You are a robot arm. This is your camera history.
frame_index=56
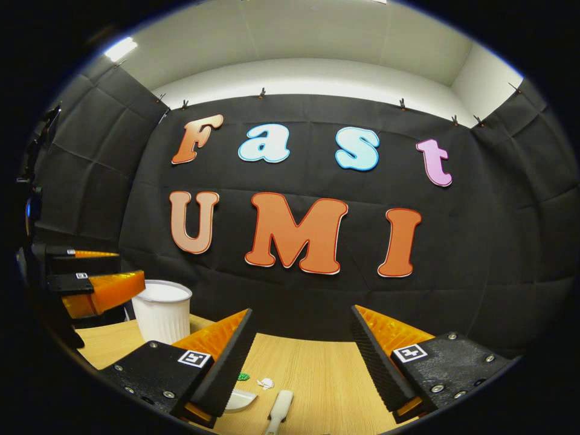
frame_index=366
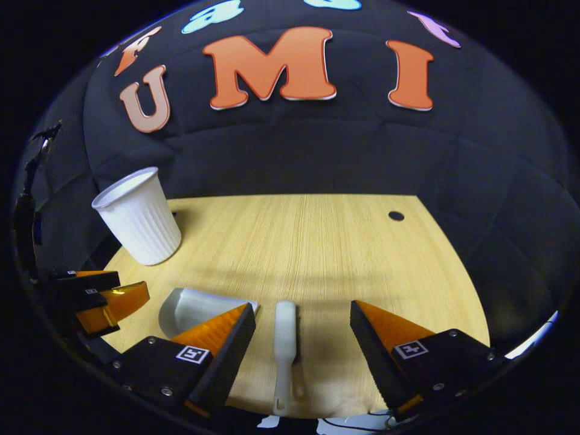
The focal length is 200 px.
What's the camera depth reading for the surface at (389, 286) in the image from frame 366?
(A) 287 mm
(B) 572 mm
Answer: A
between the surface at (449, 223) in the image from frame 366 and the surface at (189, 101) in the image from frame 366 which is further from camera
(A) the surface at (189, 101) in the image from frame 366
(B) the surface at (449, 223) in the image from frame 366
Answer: B
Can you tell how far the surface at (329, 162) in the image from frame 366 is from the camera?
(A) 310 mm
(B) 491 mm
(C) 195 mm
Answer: B
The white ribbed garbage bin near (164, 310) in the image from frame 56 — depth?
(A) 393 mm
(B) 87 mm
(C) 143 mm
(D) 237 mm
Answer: A
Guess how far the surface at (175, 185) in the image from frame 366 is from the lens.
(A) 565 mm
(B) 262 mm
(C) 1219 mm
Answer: A
